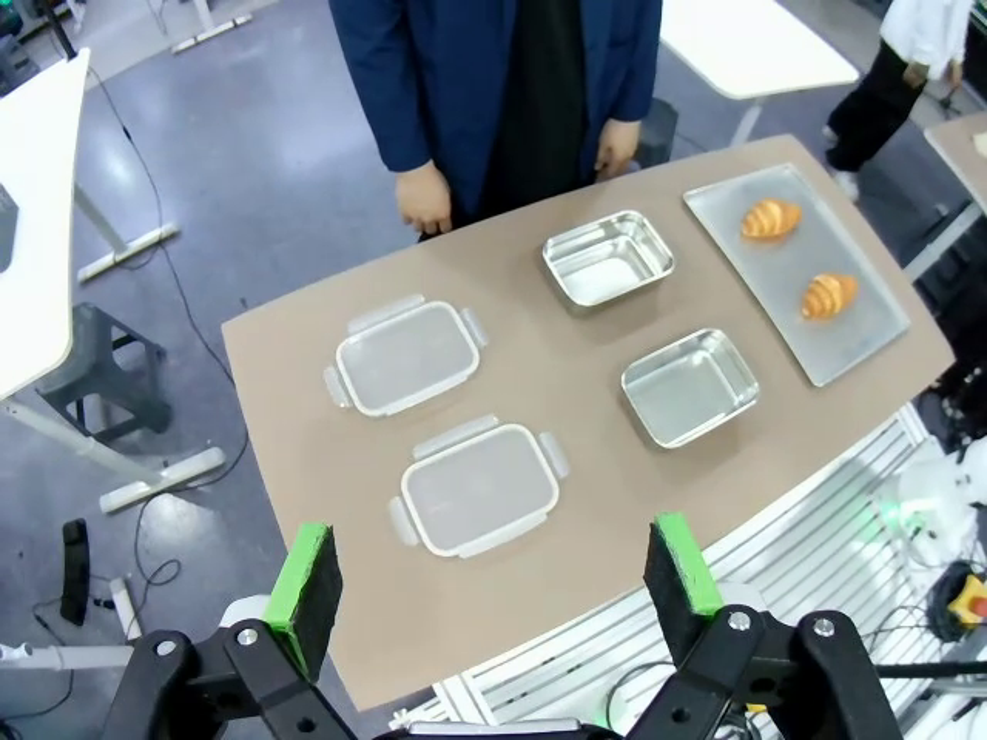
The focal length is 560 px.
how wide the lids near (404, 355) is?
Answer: 19.9 centimetres
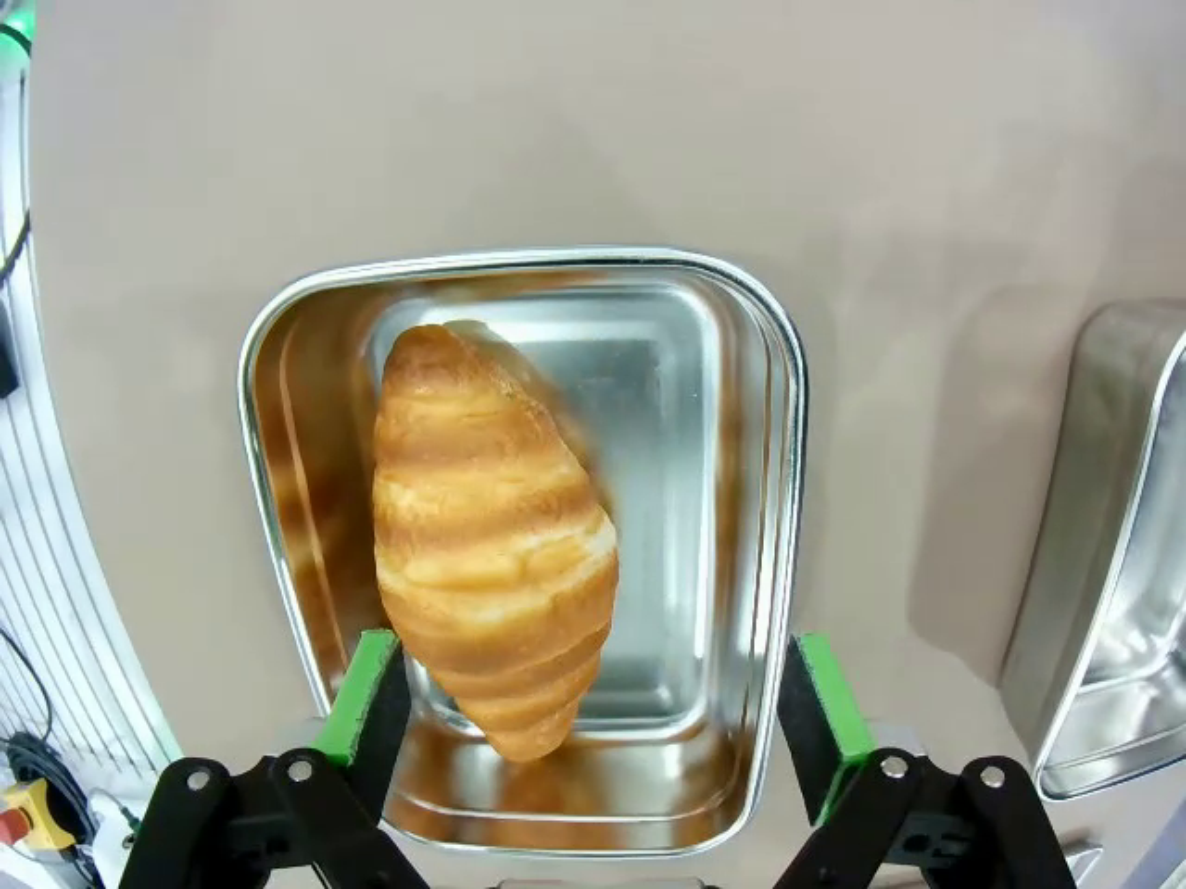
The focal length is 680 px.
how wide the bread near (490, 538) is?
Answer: 6.7 centimetres
